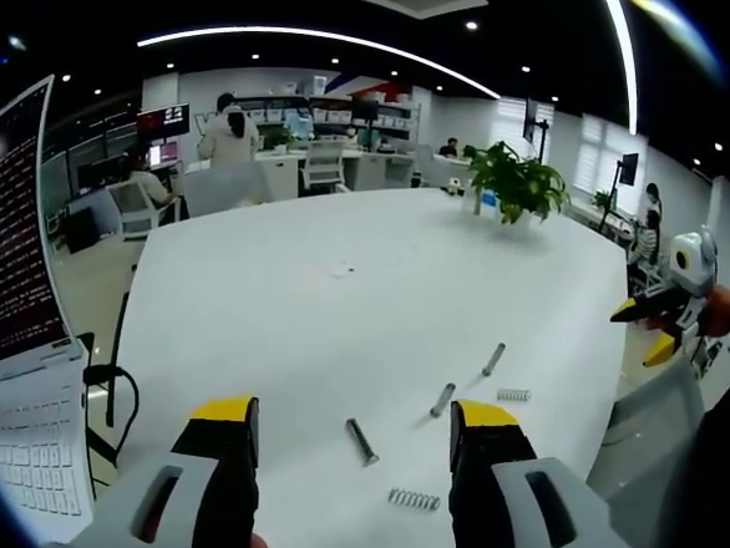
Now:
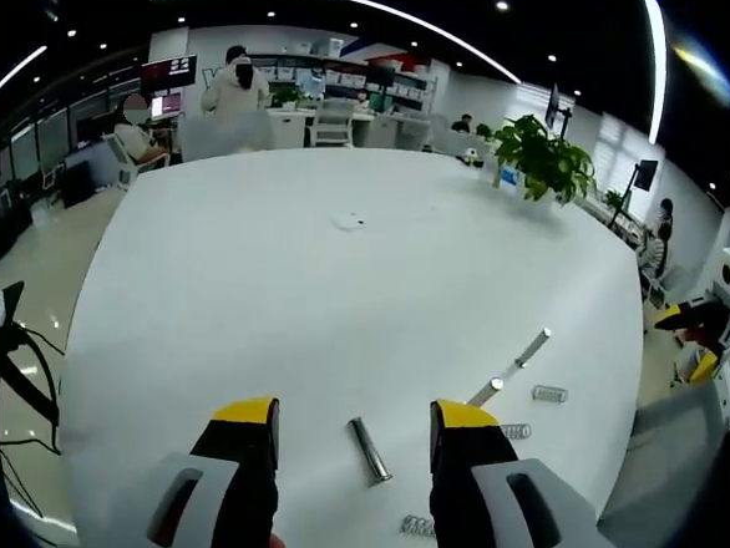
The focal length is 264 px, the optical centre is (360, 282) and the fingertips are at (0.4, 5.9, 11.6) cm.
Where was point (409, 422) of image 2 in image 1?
[395, 418]
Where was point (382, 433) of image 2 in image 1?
[375, 427]
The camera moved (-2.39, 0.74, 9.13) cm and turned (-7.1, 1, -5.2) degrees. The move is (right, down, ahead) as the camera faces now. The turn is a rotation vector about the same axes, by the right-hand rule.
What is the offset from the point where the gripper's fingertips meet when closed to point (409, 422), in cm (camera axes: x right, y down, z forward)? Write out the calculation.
Match in image 1: (395, 418)
Lens distortion: too large to triangulate
Estimated depth ≈ 20.5 cm
Right of the camera ≈ 4.3 cm
Down from the camera ≈ 12.2 cm
From the fingertips = (right, down, depth) - fingertips = (4.3, 12.2, 20.5) - (0.4, 5.9, 11.6) = (3.9, 6.3, 8.9) cm
Would closing now pinch that exact spot? no
